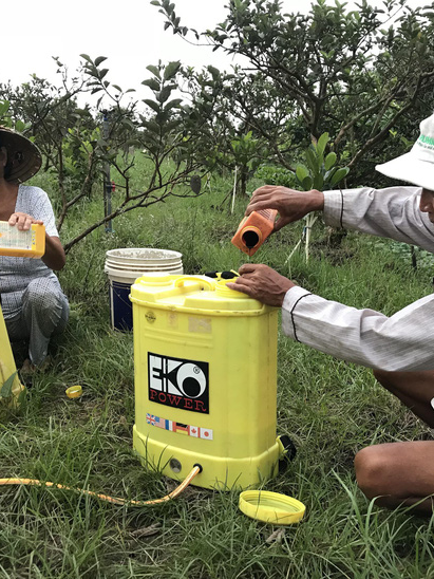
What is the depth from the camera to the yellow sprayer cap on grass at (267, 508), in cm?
159.2
